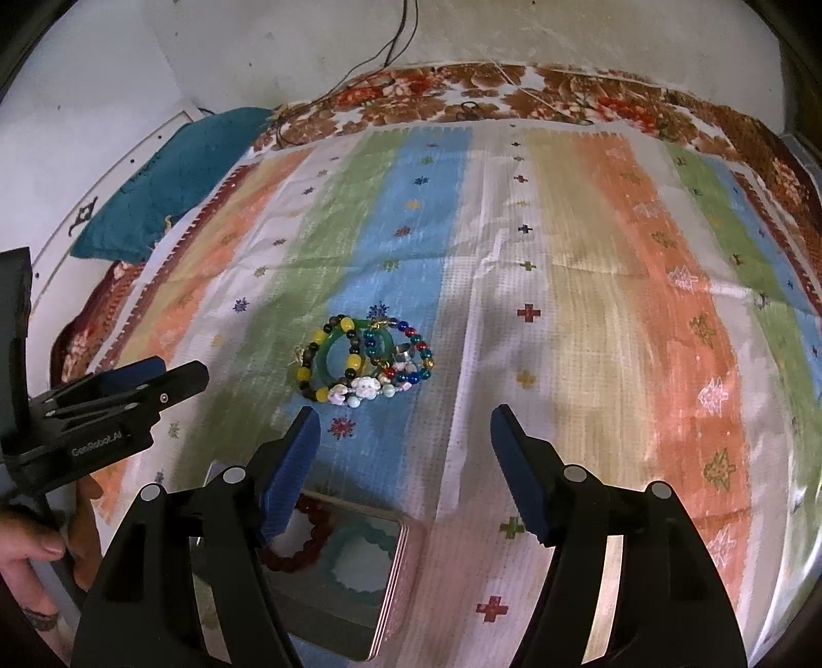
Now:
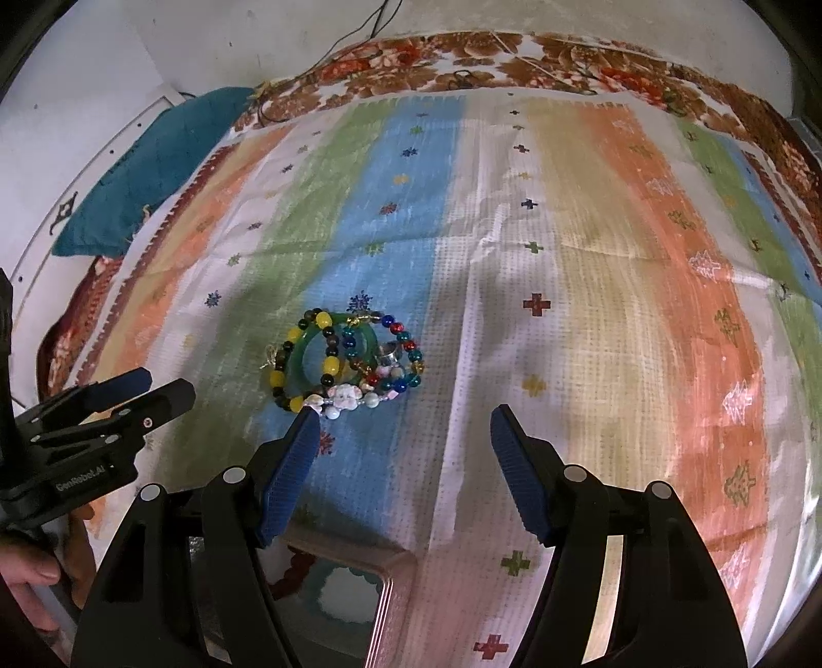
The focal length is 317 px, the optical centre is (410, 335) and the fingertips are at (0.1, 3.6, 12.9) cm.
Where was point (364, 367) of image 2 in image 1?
[383, 363]
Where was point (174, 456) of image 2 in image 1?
[201, 441]
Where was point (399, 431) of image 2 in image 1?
[412, 416]
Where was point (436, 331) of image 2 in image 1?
[444, 335]
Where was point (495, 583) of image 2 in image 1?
[495, 547]
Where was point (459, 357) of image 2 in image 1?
[463, 356]
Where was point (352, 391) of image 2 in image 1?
[372, 382]
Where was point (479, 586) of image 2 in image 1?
[480, 550]
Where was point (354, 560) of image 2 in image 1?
[370, 528]
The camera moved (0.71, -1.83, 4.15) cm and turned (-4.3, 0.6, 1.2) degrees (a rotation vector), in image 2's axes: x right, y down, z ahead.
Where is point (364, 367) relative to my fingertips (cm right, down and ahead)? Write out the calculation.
Match in image 1: (383, 363)
Lens distortion: small
Corrected for the turn = (383, 363) rotated by (4.3, -0.6, -1.2) degrees = (380, 340)
Disparity in y = 340 - 367 = -27 px
Pixels from centre = 340 - 335 = 5 px
Depth = (focal length * move down - pixels from centre * move ahead) / disparity = (317 * (-1.83) - 5 * 4.15) / (-27) = (-580.11 - 20.75) / (-27) = -600.86 / (-27) = 22.3 cm
Right of the camera = (x - centre x) * depth / focal length = (364 - 410) * 22.3 / 317 = -3.2 cm
Down from the camera = (y - centre y) * depth / focal length = (367 - 335) * 22.3 / 317 = 2.3 cm
From the fingertips = (right, down, depth) - fingertips = (-3.2, 2.3, 22.3) - (0.1, 3.6, 12.9) = (-3.3, -1.3, 9.4) cm
If I closed now, would that point be between the fingertips? no
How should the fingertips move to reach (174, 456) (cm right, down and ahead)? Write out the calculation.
Match in image 1: (201, 441)
Lens distortion: too large to triangulate
Depth by eye ~ 21.5 cm
Right of the camera ~ -21.7 cm
Down from the camera ~ 11.1 cm
From the fingertips = (right, down, depth) - fingertips = (-21.7, 11.1, 21.5) - (0.1, 3.6, 12.9) = (-21.8, 7.5, 8.6) cm
If I closed now, would that point be between the fingertips? no
